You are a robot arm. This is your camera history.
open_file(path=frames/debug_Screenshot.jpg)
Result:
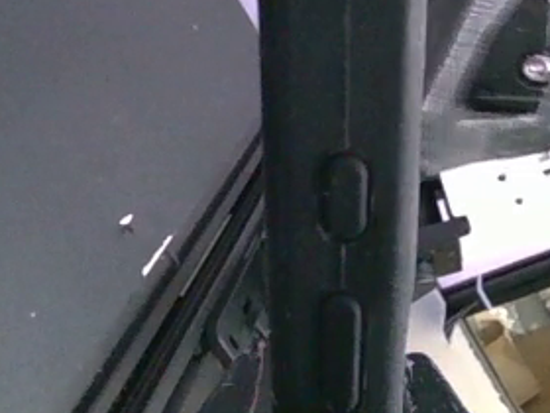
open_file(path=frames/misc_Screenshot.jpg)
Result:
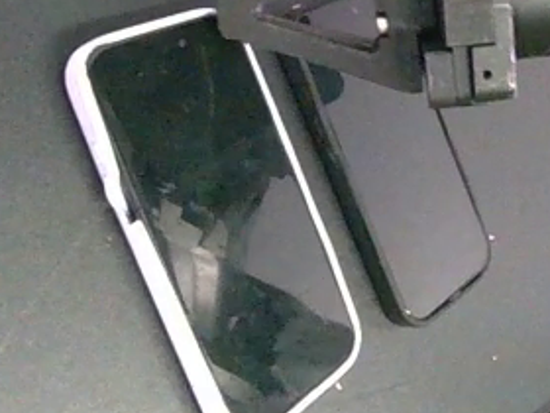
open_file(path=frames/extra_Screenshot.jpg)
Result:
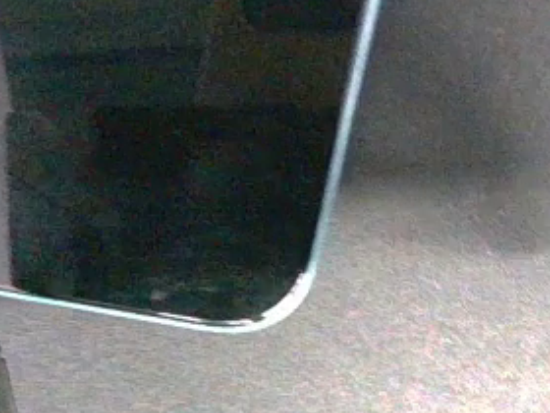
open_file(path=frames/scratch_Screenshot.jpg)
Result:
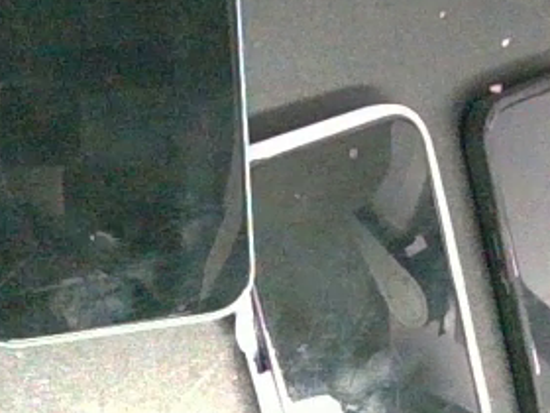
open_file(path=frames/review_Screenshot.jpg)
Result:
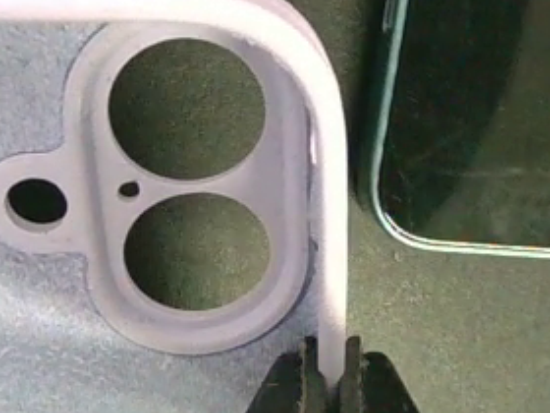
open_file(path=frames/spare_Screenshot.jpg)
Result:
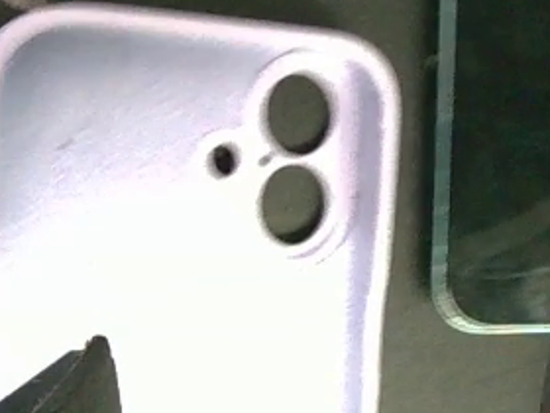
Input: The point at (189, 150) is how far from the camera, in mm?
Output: 141 mm
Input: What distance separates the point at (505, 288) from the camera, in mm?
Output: 179 mm
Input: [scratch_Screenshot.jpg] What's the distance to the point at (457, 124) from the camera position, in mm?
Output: 267 mm
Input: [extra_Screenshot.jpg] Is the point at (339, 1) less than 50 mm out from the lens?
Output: No
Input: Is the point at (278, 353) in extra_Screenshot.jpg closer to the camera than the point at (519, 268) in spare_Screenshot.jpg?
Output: Yes
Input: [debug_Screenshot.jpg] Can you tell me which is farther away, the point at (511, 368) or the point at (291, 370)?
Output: The point at (511, 368)
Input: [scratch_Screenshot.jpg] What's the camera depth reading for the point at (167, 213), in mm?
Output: 206 mm
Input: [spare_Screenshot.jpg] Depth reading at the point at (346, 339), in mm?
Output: 165 mm
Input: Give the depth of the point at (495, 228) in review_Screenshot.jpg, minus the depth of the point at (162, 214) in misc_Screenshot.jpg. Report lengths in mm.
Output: -139 mm
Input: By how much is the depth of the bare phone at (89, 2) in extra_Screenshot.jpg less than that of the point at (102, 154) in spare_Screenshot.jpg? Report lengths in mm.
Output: 39 mm
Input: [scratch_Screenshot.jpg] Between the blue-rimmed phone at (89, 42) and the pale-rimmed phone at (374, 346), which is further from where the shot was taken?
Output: The pale-rimmed phone
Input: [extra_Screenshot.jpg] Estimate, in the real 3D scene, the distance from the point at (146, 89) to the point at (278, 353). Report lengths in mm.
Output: 44 mm
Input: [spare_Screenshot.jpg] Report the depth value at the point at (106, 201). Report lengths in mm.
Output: 136 mm
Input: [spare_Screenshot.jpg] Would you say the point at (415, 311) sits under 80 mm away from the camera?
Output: No
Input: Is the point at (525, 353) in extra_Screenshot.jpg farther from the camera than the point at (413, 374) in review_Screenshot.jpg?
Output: No
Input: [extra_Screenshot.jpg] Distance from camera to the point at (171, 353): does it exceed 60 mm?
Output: Yes
